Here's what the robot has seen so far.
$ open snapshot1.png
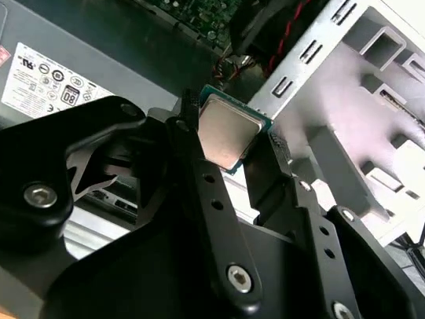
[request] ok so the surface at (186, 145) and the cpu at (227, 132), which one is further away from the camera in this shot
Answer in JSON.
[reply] {"answer": "cpu at (227, 132)"}
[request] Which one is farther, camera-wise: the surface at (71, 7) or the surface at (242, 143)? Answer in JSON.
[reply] {"answer": "surface at (71, 7)"}
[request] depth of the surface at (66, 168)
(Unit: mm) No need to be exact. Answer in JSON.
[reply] {"answer_mm": 73}
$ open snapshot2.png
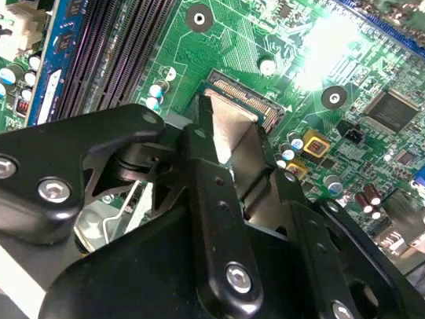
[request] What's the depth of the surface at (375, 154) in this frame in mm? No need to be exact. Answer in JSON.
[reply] {"answer_mm": 171}
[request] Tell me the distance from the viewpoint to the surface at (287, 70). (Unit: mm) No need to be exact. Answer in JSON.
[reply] {"answer_mm": 148}
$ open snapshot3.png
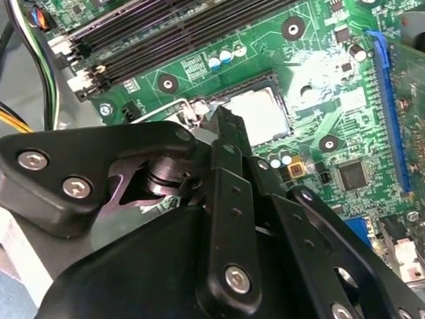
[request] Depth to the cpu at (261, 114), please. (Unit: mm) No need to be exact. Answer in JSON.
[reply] {"answer_mm": 183}
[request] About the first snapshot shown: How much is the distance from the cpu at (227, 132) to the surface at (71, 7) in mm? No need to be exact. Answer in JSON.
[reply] {"answer_mm": 134}
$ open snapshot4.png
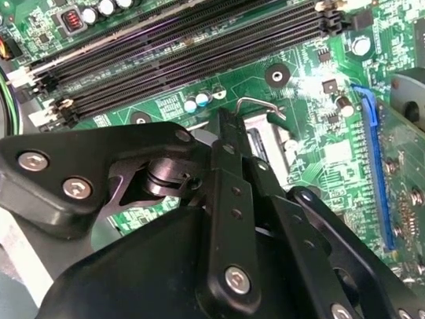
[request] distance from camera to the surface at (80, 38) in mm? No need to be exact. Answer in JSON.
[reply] {"answer_mm": 145}
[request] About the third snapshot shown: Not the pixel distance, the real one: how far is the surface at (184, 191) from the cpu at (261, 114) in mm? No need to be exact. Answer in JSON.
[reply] {"answer_mm": 89}
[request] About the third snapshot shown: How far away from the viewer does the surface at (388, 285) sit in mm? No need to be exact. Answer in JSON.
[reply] {"answer_mm": 90}
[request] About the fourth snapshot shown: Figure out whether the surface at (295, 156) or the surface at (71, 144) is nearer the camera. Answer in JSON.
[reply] {"answer": "surface at (71, 144)"}
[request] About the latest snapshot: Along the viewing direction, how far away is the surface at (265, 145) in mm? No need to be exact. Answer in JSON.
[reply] {"answer_mm": 166}
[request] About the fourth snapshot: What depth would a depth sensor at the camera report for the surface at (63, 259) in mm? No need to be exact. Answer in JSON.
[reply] {"answer_mm": 68}
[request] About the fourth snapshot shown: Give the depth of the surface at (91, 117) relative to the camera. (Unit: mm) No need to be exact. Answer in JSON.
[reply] {"answer_mm": 167}
